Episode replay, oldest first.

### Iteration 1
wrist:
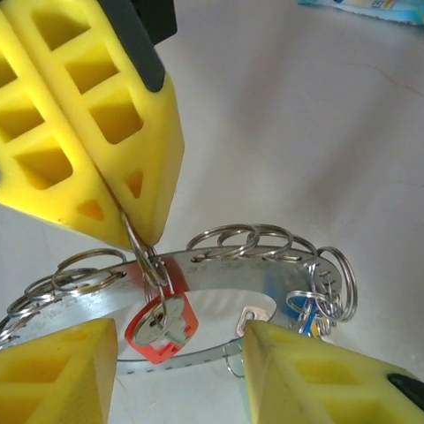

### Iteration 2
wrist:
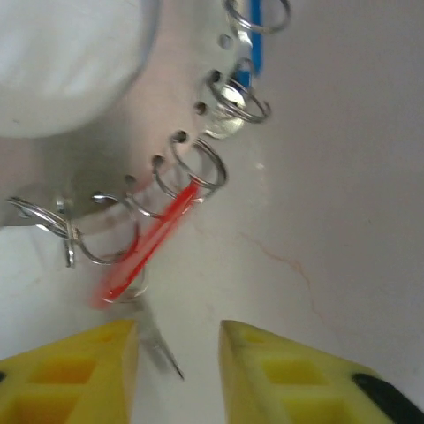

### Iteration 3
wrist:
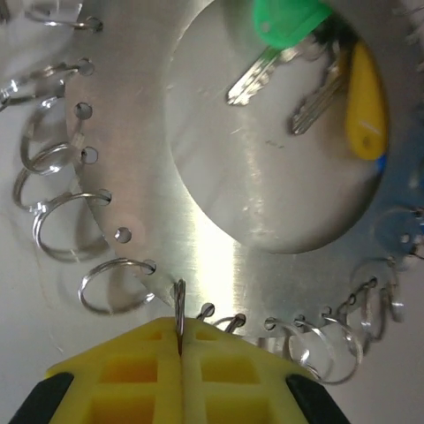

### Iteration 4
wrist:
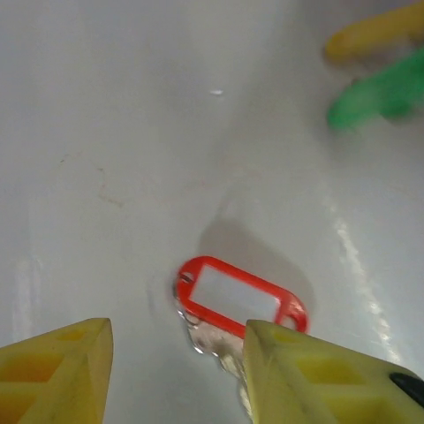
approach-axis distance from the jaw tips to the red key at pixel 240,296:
0.026 metres
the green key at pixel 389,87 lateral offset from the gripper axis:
right by 0.084 metres
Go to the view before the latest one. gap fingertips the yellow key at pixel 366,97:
0.103 metres
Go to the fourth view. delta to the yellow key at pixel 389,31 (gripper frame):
right by 0.100 metres, up by 0.076 metres and forward by 0.118 metres
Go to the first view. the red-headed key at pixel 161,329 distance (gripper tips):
0.029 metres
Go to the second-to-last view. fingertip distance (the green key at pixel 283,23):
0.105 metres
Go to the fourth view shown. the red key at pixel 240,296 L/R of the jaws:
right
